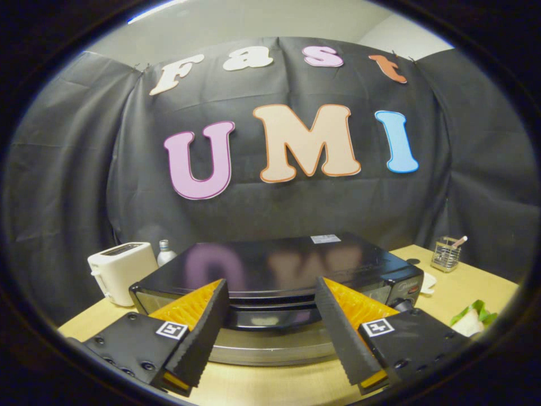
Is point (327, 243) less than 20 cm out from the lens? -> no
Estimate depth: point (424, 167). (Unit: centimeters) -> 58.2 cm, roughly.
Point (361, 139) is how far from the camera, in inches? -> I'd say 23.1 in.
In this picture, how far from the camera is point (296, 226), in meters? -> Estimated at 0.603 m.
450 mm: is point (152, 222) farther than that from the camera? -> yes
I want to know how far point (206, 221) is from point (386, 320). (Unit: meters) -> It comes to 0.622 m.
